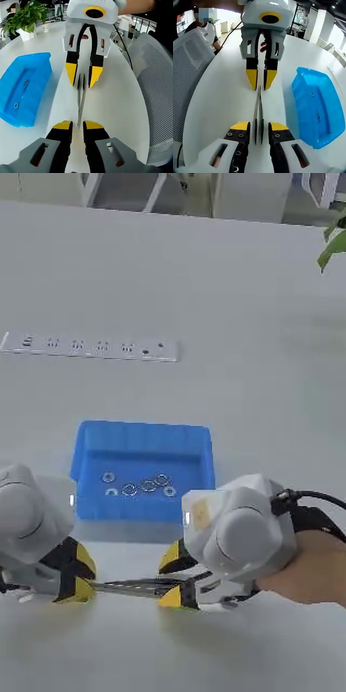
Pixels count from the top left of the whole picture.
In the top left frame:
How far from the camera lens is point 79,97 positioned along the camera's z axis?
15.1 cm

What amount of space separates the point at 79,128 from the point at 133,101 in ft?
0.446

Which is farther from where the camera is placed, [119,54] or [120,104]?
[119,54]

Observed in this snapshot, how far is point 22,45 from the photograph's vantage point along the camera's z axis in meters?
0.315

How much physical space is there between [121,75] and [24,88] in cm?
26.4

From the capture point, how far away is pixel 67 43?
114 millimetres

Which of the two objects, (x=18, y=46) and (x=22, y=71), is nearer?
(x=22, y=71)

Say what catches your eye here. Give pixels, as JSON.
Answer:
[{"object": "mesh chair", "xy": [165, 93]}]

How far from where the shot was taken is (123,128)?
120mm

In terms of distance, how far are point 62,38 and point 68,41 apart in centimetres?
31.0

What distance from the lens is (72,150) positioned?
3.56 inches

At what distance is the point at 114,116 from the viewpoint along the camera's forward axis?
135mm

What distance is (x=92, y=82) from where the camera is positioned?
0.483ft

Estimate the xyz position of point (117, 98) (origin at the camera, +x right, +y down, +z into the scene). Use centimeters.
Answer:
(6.9, 2.6, 15.9)

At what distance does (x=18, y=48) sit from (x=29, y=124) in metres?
0.505

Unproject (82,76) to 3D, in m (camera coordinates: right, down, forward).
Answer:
(-0.009, -0.025, 0.186)

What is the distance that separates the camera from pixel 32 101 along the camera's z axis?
0.103 metres

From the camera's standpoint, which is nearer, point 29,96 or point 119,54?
point 29,96
